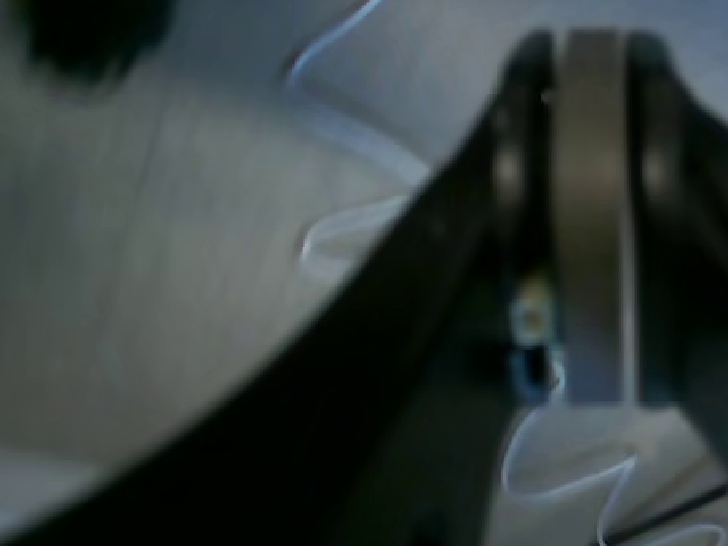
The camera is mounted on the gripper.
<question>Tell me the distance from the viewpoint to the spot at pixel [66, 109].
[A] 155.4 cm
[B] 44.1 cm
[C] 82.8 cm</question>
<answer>C</answer>
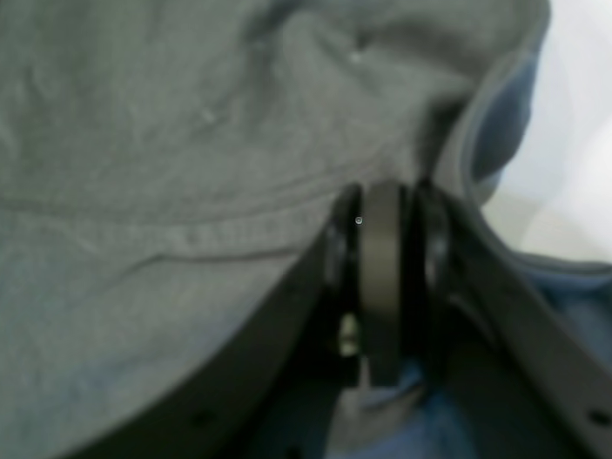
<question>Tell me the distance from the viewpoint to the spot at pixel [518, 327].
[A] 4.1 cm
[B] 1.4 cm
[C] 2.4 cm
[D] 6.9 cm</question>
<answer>D</answer>
